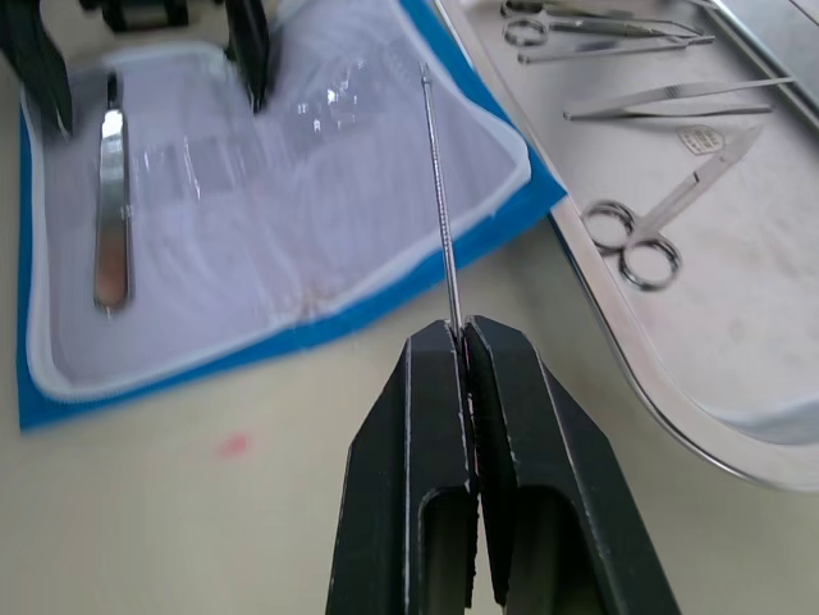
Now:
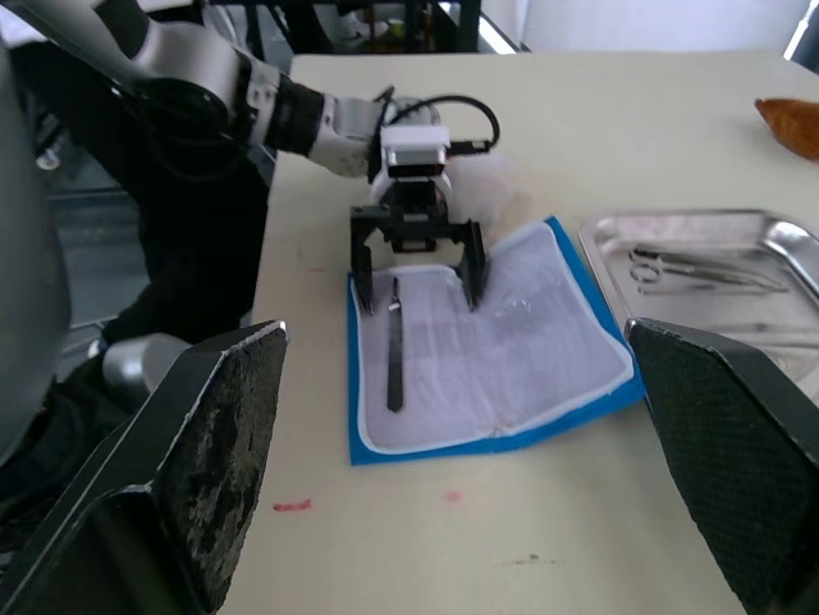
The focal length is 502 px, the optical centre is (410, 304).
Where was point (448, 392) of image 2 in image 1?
[214, 257]
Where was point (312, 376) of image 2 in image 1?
out of view
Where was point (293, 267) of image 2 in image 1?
out of view
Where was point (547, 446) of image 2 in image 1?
[397, 319]
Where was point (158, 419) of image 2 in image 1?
on the gripper
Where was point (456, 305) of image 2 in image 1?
[227, 107]
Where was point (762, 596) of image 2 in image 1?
on the gripper
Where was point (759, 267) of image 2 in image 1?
[672, 13]
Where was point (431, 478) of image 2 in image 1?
[191, 420]
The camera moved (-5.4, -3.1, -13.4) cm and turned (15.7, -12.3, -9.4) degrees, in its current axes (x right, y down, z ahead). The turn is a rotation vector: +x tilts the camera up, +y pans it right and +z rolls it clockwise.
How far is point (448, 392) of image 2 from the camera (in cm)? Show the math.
Match in image 1: (214, 257)
Lens distortion: small
Without the rotation = (214, 257) rotated by (-15.7, 12.3, 9.4) degrees = (328, 373)
Parallax in x = 328 - 448 = -120 px
Pixels from centre = 328 - 410 = -82 px
Depth = (focal length * move right - pixels from centre * move ahead) / parallax = (502 * (-5.4) - (-82) * (-13.4)) / (-120) = (-2710.8 - 1098.8) / (-120) = -3809.6 / (-120) = 31.7 cm
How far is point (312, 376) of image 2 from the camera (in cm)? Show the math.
Match in image 1: out of view, so can't triangulate
Depth by eye ≈ 32.8 cm
